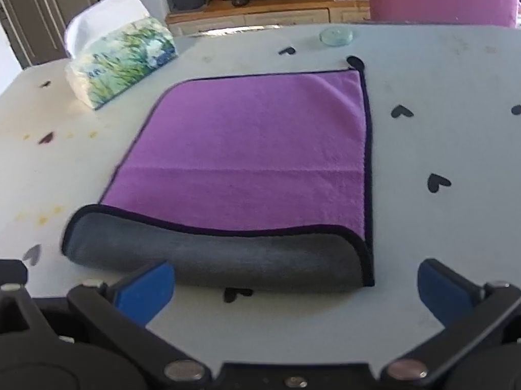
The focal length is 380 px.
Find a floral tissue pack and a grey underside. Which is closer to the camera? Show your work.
Floral tissue pack: at (125, 55), depth ≈ 52.8 cm
Grey underside: at (306, 262), depth ≈ 29.4 cm
Depths: 29.4 < 52.8
Closer to the camera: grey underside
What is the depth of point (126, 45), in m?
0.534
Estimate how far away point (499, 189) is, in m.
0.339
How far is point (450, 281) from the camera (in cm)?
10.3
